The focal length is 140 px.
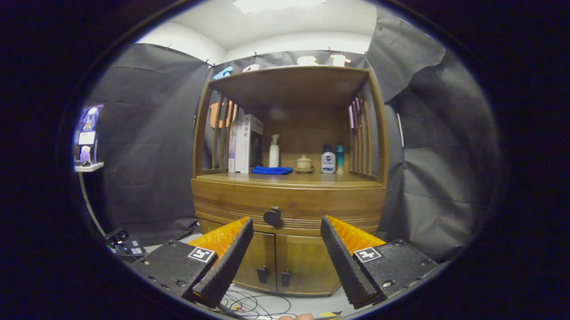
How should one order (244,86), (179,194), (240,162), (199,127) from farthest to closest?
(179,194) → (240,162) → (244,86) → (199,127)

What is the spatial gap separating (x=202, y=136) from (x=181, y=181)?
92.6 cm

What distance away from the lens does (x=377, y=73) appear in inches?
30.05

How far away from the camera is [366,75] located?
308 millimetres

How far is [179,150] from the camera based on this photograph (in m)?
0.96

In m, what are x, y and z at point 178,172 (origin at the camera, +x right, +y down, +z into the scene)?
(-0.950, 0.100, 0.959)

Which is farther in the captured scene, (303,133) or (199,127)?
(303,133)

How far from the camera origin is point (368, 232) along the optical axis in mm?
286

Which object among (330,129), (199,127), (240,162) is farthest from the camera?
(330,129)

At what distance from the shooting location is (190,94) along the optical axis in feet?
3.20

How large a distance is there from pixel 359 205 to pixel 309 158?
40.6 cm

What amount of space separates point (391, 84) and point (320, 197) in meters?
1.03

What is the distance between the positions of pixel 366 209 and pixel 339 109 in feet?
1.83

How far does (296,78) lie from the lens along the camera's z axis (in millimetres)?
406

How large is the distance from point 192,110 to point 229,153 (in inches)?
38.20

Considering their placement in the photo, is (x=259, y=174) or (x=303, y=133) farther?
(x=303, y=133)

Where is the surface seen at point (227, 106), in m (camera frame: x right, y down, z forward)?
(-0.266, -0.278, 0.532)

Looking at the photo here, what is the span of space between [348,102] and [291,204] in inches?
21.54

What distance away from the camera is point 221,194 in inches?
13.51

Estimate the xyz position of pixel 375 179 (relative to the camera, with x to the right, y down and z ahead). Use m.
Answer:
(0.238, 0.055, 0.343)

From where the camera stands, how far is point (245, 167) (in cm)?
55.1

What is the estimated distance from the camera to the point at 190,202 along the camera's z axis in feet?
3.47

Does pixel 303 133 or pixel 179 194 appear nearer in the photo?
pixel 303 133
